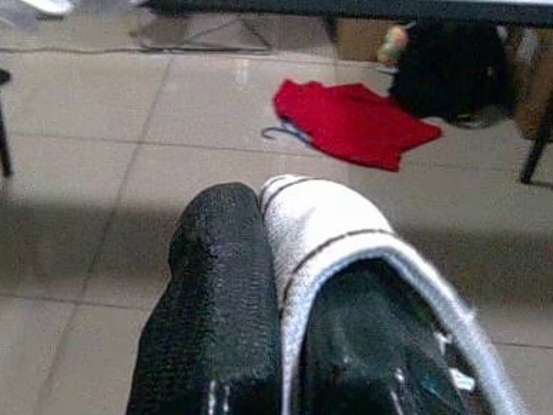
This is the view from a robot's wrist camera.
the depth at the spot at (197, 236), in cm? -> Roughly 7.7 cm
How much is the distance from the spot at (455, 308) to the spot at (354, 278), in cm? -> Roughly 1.3 cm
Say whether the spot at (281, 190) sits closer to the lens than the spot at (329, 254) does. True or false? -> False
Straight-line distance, the spot at (277, 347) to the spot at (281, 190), in cm? -> Roughly 4.0 cm
Estimate how far from the lens the spot at (280, 227) is. (in cm) -> Roughly 8.4 cm
Estimate the camera's range to the spot at (354, 278). (in cm) -> Roughly 7.1 cm
I'd like the distance from the camera to the spot at (277, 347). (in cm) -> Roughly 6.2 cm
Is it more than 11 cm from the camera to the spot at (455, 308)? True or false? -> False
